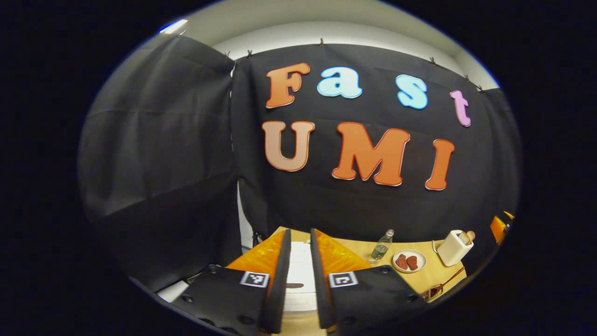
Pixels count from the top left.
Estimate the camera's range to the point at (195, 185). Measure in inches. It's roughly 25.3 inches from the lens.
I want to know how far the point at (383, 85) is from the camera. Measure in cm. That's 55.4 centimeters.
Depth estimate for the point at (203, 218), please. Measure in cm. It's roughly 71.7 centimeters from the lens.
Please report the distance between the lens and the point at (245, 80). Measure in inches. The depth is 34.9 inches.
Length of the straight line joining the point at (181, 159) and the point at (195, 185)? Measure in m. Estimated: 0.174 meters.
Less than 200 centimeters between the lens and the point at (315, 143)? Yes.
